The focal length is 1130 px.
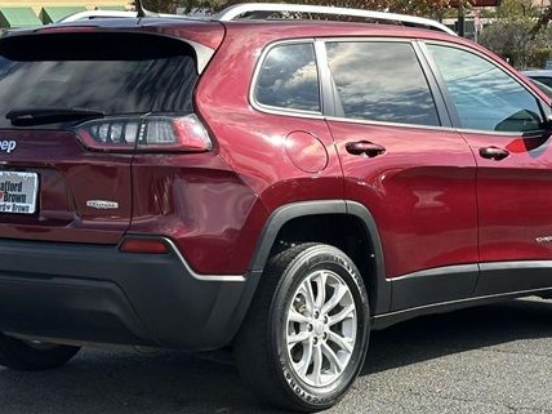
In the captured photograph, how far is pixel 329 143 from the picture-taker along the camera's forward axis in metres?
5.17

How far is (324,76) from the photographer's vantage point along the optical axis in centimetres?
539

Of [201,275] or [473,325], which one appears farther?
[473,325]

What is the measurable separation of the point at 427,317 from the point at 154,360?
1.95m

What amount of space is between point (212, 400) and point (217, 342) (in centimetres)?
73

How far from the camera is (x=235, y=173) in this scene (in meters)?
4.74

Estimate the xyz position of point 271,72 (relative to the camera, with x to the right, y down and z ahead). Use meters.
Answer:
(-0.02, -0.62, 5.17)

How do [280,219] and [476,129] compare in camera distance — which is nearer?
[280,219]

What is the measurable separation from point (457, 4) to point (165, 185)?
749 inches

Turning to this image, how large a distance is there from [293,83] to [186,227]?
1.01m

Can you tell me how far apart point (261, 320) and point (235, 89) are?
3.33ft

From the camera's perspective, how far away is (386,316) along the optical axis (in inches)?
217

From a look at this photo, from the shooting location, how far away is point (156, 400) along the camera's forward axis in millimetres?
5450

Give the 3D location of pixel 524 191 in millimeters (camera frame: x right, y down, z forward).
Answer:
(1362, -85, 6175)

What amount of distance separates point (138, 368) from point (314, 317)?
4.59ft

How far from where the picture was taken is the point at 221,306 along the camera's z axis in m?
4.72

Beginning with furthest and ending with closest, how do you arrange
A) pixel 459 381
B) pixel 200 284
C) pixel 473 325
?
pixel 473 325
pixel 459 381
pixel 200 284

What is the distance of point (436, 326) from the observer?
7.02 metres

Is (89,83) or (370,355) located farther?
(370,355)

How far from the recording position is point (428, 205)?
559 cm

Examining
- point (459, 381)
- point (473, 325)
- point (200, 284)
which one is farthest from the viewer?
point (473, 325)

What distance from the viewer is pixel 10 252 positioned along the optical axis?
15.8ft

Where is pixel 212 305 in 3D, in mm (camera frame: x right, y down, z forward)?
(-265, 407, 4689)
